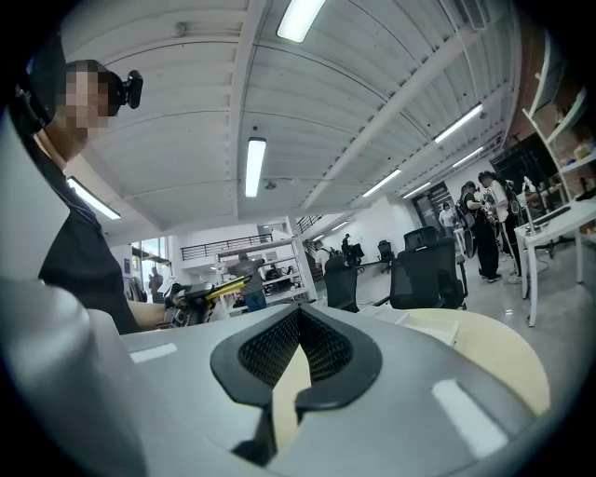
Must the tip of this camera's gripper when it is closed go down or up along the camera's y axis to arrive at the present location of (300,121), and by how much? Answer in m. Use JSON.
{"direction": "up", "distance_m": 1.582}

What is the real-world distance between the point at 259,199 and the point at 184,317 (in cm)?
325.1

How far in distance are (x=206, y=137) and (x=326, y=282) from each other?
2.40 meters

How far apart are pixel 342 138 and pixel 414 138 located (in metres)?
1.80

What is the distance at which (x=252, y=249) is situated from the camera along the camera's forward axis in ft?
10.31

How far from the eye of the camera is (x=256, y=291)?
8.010 feet

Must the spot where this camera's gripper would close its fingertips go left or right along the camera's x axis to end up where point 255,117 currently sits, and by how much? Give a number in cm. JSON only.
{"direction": "left", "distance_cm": 52.2}

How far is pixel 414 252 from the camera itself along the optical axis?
38.93 inches

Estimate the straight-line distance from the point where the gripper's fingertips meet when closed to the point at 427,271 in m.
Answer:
1.20

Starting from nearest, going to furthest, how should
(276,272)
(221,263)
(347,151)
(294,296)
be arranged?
1. (347,151)
2. (221,263)
3. (276,272)
4. (294,296)

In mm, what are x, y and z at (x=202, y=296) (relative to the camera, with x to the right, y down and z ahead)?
(-249, 153, 302)

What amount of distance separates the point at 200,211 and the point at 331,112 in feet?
10.52

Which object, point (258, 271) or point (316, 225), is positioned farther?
point (316, 225)

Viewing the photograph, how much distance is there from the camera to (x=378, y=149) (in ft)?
7.85

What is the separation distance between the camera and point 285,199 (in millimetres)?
3638

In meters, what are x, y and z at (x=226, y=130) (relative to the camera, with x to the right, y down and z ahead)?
(-0.899, -1.305, 1.373)

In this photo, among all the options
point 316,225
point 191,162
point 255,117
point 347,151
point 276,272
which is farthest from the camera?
point 316,225

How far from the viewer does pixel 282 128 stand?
159.9 centimetres

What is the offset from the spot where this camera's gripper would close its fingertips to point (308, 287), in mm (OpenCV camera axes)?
(234, 1243, 3364)

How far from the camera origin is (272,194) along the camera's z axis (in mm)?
3195

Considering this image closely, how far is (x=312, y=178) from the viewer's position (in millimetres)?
2998

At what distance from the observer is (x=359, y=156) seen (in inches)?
99.33

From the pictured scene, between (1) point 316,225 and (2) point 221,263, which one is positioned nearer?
(2) point 221,263

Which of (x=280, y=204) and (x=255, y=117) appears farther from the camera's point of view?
(x=280, y=204)

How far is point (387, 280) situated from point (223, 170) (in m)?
4.88

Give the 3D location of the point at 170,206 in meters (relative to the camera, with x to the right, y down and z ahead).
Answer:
(-2.615, -0.618, 2.227)

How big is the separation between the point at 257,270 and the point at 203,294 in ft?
8.26
